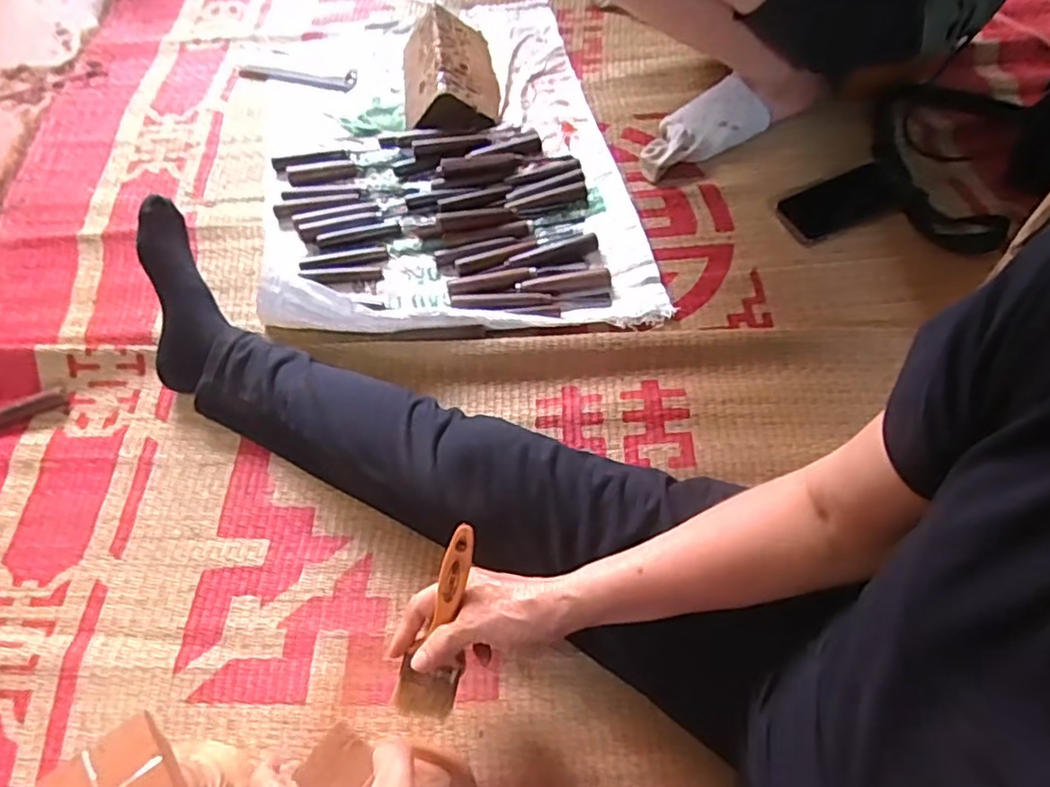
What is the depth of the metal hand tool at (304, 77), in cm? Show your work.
Edges: (239, 75), (357, 81)
Real size parallel to the image plane: about 18.5 cm
Apparent size = sqrt((357 - 239)^2 + (81 - 75)^2) = 118 px
Focal length: about 640 px
Depth = focal length * real size / apparent size = 640 * 18.5 / 118 = 100.3 cm
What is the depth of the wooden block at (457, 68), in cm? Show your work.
Edges: (440, 5), (440, 129)
Real size parallel to the image plane: about 18.2 cm
Apparent size = 129 - 5 = 124 px
Depth = focal length * real size / apparent size = 640 * 18.2 / 124 = 93.9 cm
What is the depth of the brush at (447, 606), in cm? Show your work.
Edges: (469, 524), (418, 714)
Real size parallel to the image plane: about 15.2 cm
Apparent size = sqrt((469 - 418)^2 + (714 - 524)^2) = 197 px
Depth = focal length * real size / apparent size = 640 * 15.2 / 197 = 49.4 cm
